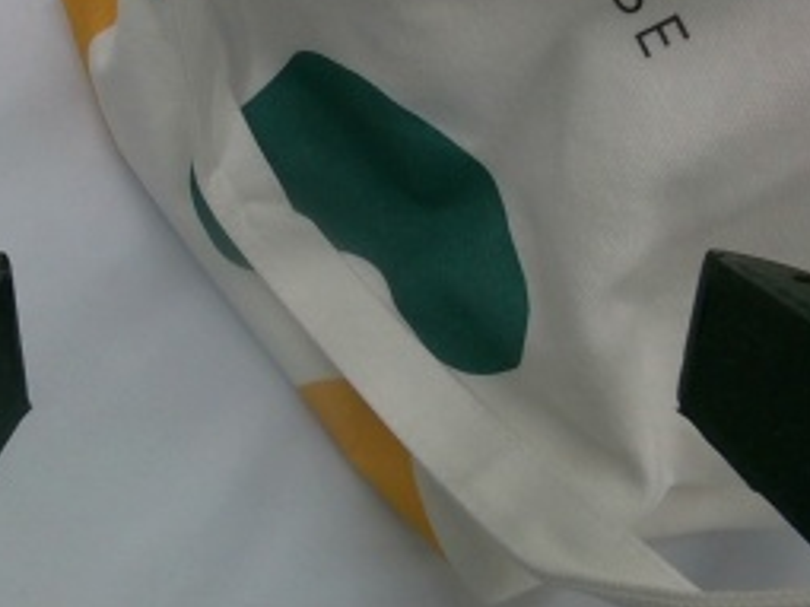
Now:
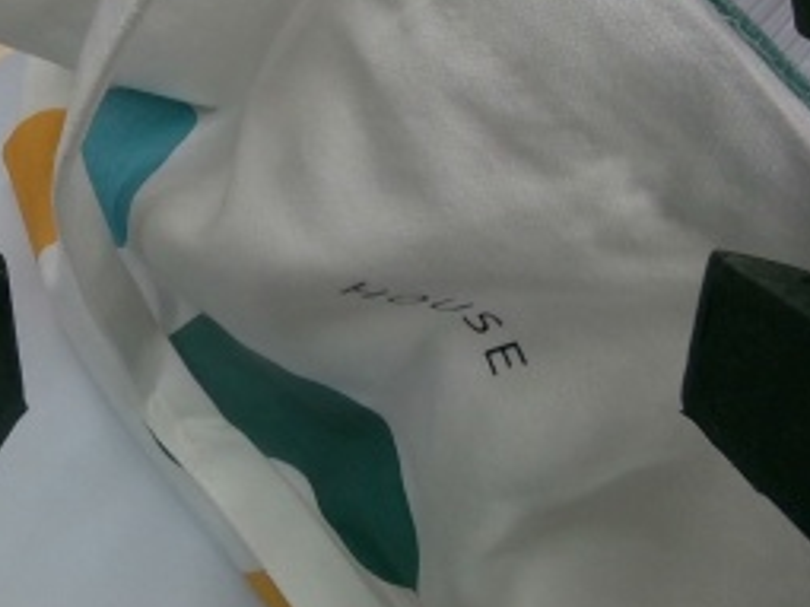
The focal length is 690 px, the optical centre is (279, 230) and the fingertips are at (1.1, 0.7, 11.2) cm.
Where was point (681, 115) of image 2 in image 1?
out of view
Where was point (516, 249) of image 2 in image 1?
out of view
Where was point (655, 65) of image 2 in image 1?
out of view
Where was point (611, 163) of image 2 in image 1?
out of view
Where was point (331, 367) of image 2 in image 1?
[441, 90]
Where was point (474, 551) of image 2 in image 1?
[596, 284]
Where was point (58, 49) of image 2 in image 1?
out of view
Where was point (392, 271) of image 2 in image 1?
out of view
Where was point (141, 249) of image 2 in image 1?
out of view
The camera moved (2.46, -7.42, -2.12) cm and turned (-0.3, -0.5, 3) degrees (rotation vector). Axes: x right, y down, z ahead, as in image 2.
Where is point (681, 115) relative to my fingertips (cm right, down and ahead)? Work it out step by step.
Same point in image 1: out of view, so can't triangulate
Estimated depth: about 10.2 cm
Right of the camera = (x - centre x) * depth / focal length = (681 - 279) * 10.2 / 690 = 5.9 cm
Down from the camera = (y - centre y) * depth / focal length = (115 - 230) * 10.2 / 690 = -1.7 cm
From the fingertips = (right, down, depth) - fingertips = (5.9, -1.7, 10.2) - (1.1, 0.7, 11.2) = (4.8, -2.4, -1.0) cm
Between the fingers? no
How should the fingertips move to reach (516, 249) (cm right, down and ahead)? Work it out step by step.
Same point in image 1: out of view, so can't triangulate
Estimated depth: about 12.6 cm
Right of the camera = (x - centre x) * depth / focal length = (516 - 279) * 12.6 / 690 = 4.3 cm
Down from the camera = (y - centre y) * depth / focal length = (249 - 230) * 12.6 / 690 = 0.3 cm
From the fingertips = (right, down, depth) - fingertips = (4.3, 0.3, 12.6) - (1.1, 0.7, 11.2) = (3.2, -0.4, 1.4) cm
Between the fingers? maybe
